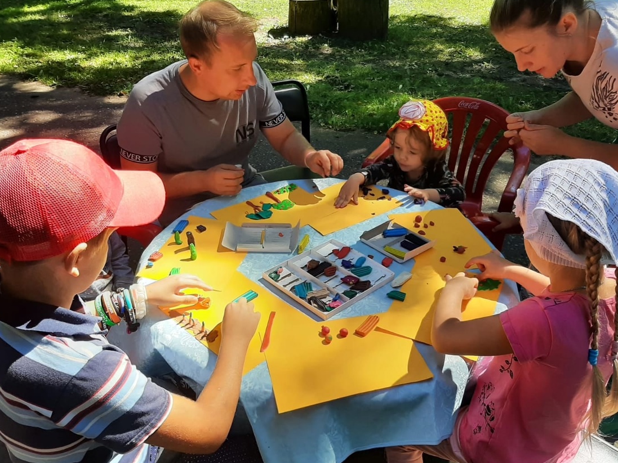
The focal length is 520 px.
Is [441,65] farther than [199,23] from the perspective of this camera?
Yes

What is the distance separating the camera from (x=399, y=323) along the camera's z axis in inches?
60.7

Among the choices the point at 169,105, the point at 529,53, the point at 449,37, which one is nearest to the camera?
the point at 529,53

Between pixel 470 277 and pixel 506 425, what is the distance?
0.47 meters

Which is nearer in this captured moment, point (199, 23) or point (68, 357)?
point (68, 357)

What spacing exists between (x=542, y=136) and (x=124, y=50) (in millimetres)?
6605

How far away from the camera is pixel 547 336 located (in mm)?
1260

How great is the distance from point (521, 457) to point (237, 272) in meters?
1.04

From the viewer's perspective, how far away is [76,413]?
3.54 ft

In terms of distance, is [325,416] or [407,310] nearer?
[325,416]

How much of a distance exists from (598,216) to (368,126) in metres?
3.98

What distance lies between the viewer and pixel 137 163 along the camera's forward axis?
7.74 feet

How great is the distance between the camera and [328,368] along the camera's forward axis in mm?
1386

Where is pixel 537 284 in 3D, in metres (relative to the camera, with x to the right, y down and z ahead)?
(0.74, 0.17, 1.64)

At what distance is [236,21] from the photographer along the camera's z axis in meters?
2.24

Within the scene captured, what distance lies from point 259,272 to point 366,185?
2.74 ft

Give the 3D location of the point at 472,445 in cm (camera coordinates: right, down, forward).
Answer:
(46, 61, 146)

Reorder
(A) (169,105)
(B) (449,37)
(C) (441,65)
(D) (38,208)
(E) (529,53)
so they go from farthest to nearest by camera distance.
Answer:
(B) (449,37)
(C) (441,65)
(A) (169,105)
(E) (529,53)
(D) (38,208)

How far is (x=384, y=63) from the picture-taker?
6.80 meters

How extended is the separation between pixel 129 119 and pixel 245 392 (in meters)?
1.50

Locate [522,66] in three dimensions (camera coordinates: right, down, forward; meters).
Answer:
(0.86, -0.67, 2.06)

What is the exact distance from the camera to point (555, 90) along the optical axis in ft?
18.6

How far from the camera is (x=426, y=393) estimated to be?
1.35 meters
